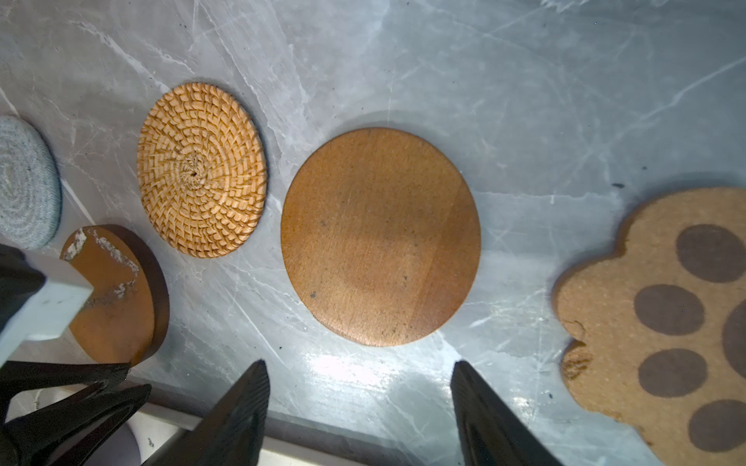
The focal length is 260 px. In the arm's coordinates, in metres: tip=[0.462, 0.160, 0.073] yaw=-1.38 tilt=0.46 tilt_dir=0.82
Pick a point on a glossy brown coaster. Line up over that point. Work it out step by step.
Glossy brown coaster: pixel (382, 245)
Going straight down, the gripper lands at: (392, 318)
Error right in the image ~ -0.006 m
Error up in the image ~ 0.038 m
Image right, in the arm's axes = (cos(yaw), sin(yaw)) = (cos(-1.38), sin(-1.38)) = (0.190, -0.982)
Image up, in the arm's axes = (-sin(yaw), cos(yaw)) = (0.982, 0.190)
Move = error right * image right + error up * image up = -0.006 * (0.190, -0.982) + 0.038 * (0.982, 0.190) = (0.036, 0.013) m
Target = tip + move = (0.462, 0.160) + (0.036, 0.013) = (0.498, 0.173) m
Length of the move = sqrt(0.036**2 + 0.013**2) = 0.038 m
Lined up before the move (within 0.02 m)? 0.038 >= 0.02, so no
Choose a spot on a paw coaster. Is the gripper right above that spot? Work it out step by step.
Paw coaster: pixel (651, 306)
Going straight down, the gripper lands at: (392, 318)
Error right in the image ~ 0.113 m
Error up in the image ~ 0.017 m
Image right, in the arm's axes = (cos(yaw), sin(yaw)) = (cos(-1.38), sin(-1.38)) = (0.190, -0.982)
Image up, in the arm's axes = (-sin(yaw), cos(yaw)) = (0.982, 0.190)
Move = error right * image right + error up * image up = 0.113 * (0.190, -0.982) + 0.017 * (0.982, 0.190) = (0.038, -0.108) m
Target = tip + move = (0.462, 0.160) + (0.038, -0.108) = (0.500, 0.052) m
Length of the move = sqrt(0.038**2 + (-0.108)**2) = 0.114 m
Lined up (within 0.02 m)? 0.114 >= 0.02, so no
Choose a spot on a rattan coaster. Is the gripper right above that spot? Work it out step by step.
Rattan coaster: pixel (200, 154)
Going straight down, the gripper lands at: (392, 318)
Error right in the image ~ -0.129 m
Error up in the image ~ 0.088 m
Image right, in the arm's axes = (cos(yaw), sin(yaw)) = (cos(-1.38), sin(-1.38)) = (0.190, -0.982)
Image up, in the arm's axes = (-sin(yaw), cos(yaw)) = (0.982, 0.190)
Move = error right * image right + error up * image up = -0.129 * (0.190, -0.982) + 0.088 * (0.982, 0.190) = (0.062, 0.143) m
Target = tip + move = (0.462, 0.160) + (0.062, 0.143) = (0.524, 0.303) m
Length of the move = sqrt(0.062**2 + 0.143**2) = 0.156 m
Lined up (within 0.02 m)? 0.156 >= 0.02, so no
